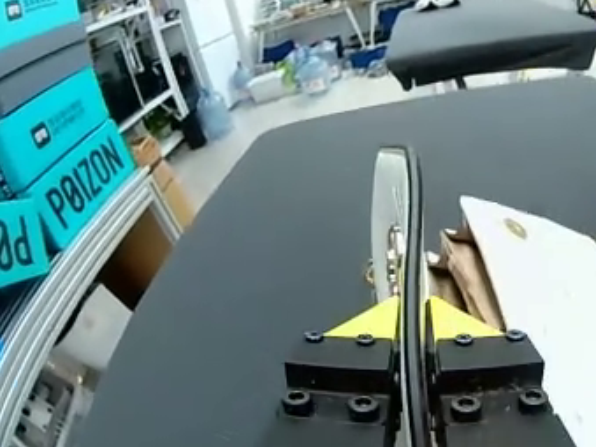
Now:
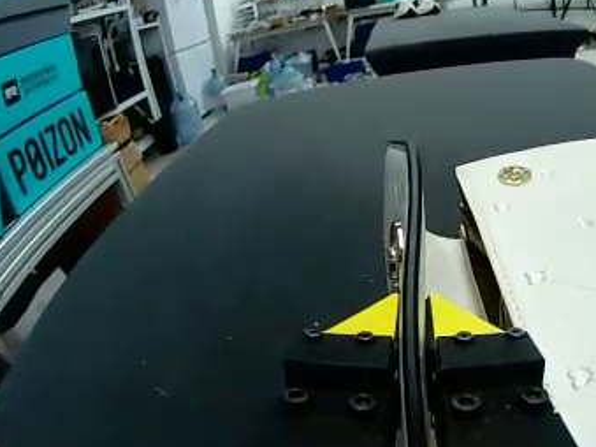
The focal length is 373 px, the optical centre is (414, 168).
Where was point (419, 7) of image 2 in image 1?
[439, 0]
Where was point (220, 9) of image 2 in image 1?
[242, 1]
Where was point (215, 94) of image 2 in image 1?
[241, 86]
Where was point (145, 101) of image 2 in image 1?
[171, 99]
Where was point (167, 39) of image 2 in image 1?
[190, 36]
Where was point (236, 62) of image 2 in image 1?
[261, 52]
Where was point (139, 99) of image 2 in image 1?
[165, 97]
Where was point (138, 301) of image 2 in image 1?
[192, 353]
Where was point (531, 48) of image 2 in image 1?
[549, 51]
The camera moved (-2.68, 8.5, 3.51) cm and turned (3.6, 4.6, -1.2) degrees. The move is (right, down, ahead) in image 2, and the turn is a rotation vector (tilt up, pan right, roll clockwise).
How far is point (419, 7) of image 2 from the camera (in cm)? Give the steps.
Same point in image 1: (439, 0)
Lens distortion: too large to triangulate
Estimated depth ≈ 193.0 cm
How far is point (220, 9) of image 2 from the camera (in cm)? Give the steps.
Same point in image 1: (242, 1)
Lens distortion: too large to triangulate
Estimated depth ≈ 411.8 cm
